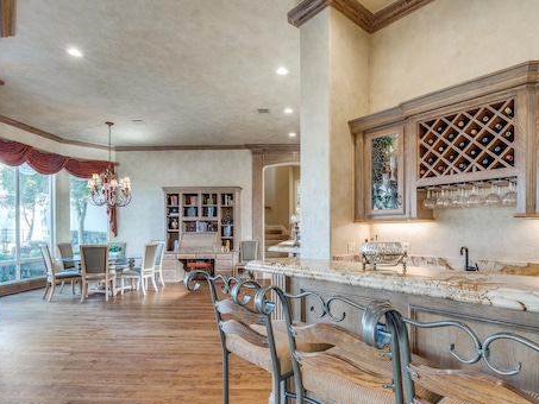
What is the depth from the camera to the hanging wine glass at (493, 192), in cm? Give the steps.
Opposite edges: (492, 181), (492, 205)
True span across the view ~ 18.1 cm
Span in pixels = 205 - 181 = 24 px
Focal length ~ 360 px
Depth = focal length * true span / span in pixels = 360 * 18.1 / 24 = 271.5 cm
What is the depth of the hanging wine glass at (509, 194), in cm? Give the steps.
Opposite edges: (510, 180), (508, 205)
True span across the view ~ 18.5 cm
Span in pixels = sqrt((510 - 508)**2 + (205 - 180)**2) = 25 px
Depth = focal length * true span / span in pixels = 360 * 18.5 / 25 = 266.4 cm
